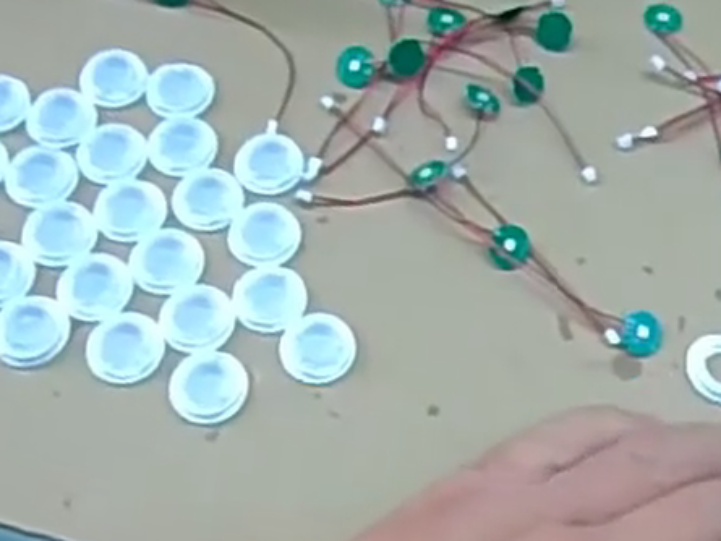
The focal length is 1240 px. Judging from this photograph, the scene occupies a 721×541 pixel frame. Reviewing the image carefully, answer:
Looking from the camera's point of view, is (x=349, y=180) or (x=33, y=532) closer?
(x=33, y=532)

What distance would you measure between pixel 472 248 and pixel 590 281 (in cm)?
4.1

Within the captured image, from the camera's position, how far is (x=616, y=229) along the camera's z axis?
1.374 feet

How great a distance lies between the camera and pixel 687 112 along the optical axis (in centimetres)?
43.9

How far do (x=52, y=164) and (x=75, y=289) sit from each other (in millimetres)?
49

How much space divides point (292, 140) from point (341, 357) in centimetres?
8.2

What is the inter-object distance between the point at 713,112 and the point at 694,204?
0.040m

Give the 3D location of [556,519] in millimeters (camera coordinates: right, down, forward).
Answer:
(52, 65, 326)

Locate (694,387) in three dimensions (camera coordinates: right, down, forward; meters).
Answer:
(0.107, 0.037, 0.392)

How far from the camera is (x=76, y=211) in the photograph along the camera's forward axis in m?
0.413

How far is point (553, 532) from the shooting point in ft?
1.049

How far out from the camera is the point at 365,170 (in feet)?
1.391

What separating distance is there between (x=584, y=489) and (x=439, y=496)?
3.9 centimetres

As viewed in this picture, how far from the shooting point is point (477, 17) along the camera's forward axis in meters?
0.455

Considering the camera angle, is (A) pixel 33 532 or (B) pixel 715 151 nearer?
(A) pixel 33 532

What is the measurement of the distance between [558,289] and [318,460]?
9.5cm

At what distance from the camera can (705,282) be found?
0.409 metres

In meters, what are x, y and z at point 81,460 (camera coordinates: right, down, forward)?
(-0.082, 0.056, 0.382)

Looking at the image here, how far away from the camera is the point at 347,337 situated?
0.395m

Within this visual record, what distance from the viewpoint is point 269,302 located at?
400 mm
